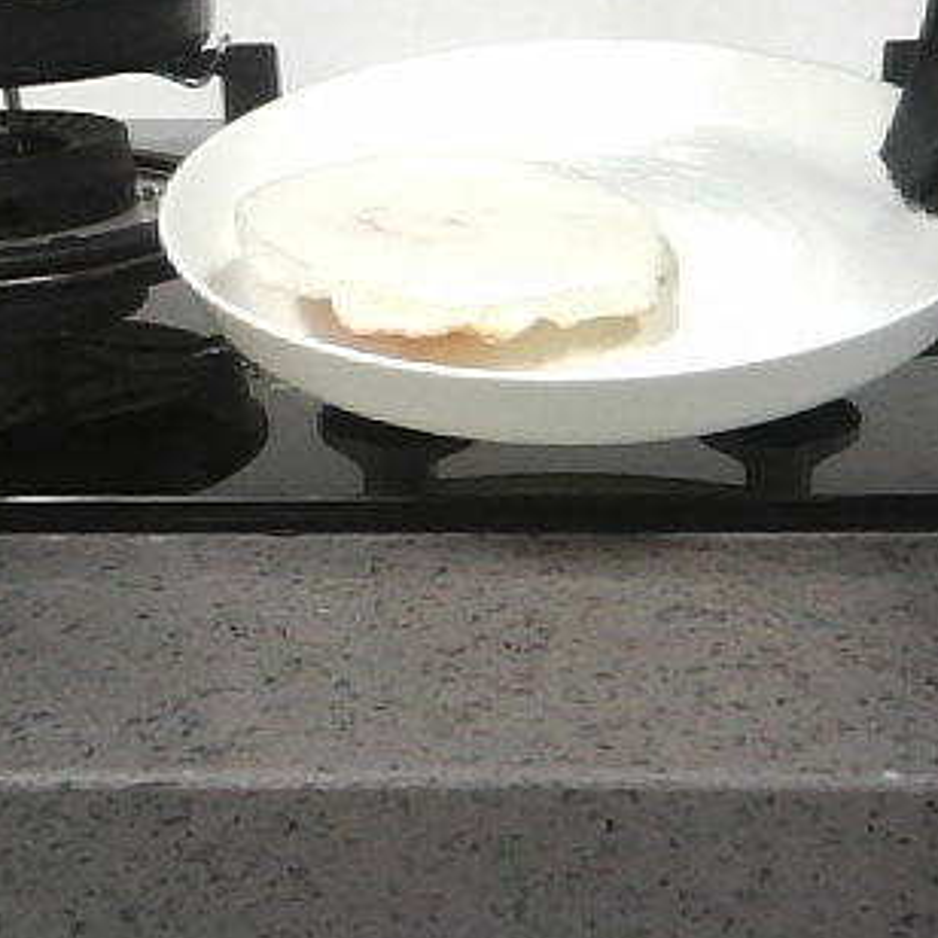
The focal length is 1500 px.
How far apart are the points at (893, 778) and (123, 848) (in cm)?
12.1
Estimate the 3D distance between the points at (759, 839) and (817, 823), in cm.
0.9
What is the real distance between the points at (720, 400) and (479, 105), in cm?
17.7
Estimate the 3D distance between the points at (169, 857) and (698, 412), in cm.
11.6
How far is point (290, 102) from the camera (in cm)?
37.7
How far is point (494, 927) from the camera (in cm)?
24.2
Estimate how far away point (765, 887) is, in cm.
23.8
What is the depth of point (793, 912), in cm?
24.0
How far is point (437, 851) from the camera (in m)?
0.236
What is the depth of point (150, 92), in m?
0.788
